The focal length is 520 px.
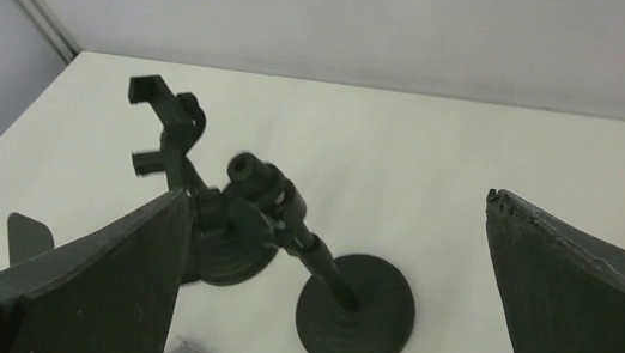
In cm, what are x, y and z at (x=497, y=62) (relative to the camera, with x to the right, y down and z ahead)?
(21.0, -12.9, 56.7)

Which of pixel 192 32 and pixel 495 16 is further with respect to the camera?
pixel 192 32

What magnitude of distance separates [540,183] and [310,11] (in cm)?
33.2

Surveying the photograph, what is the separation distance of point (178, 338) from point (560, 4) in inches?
19.53

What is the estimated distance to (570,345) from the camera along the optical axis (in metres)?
0.094

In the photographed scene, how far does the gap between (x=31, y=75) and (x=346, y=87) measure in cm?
56.2

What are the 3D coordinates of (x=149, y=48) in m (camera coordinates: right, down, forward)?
(-0.258, -0.204, 0.825)

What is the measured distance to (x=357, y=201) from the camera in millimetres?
568

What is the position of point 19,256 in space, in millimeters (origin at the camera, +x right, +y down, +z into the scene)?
(-269, 73, 496)

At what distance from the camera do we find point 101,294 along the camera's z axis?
0.098 m

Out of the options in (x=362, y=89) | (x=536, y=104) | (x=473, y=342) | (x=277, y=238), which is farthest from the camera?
(x=362, y=89)

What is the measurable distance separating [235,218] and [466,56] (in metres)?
0.319

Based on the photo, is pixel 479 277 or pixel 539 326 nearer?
pixel 539 326

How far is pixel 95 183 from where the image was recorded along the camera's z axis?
691mm

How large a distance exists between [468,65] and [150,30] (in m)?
0.482

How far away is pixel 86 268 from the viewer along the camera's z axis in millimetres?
93

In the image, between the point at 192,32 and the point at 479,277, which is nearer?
the point at 479,277

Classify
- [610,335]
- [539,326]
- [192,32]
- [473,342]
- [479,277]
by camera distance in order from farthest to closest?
1. [192,32]
2. [479,277]
3. [473,342]
4. [539,326]
5. [610,335]

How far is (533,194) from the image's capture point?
51.7cm

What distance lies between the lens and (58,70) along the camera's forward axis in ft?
3.046

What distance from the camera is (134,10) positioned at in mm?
760

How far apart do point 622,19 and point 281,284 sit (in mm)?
419

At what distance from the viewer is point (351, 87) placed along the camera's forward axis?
2.217 ft
